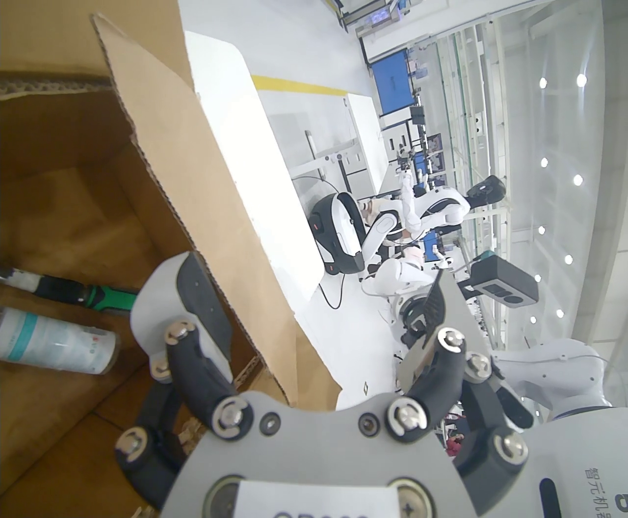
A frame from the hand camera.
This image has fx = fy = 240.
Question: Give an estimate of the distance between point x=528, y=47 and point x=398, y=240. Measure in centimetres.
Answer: About 528.2 cm.

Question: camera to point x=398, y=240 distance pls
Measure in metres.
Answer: Close to 2.354 m.

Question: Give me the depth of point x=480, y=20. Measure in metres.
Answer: I'd estimate 3.774 m.

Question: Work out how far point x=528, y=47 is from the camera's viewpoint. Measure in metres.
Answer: Approximately 3.908 m.

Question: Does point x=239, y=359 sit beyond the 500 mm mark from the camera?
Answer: No

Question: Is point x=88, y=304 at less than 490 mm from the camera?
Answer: Yes

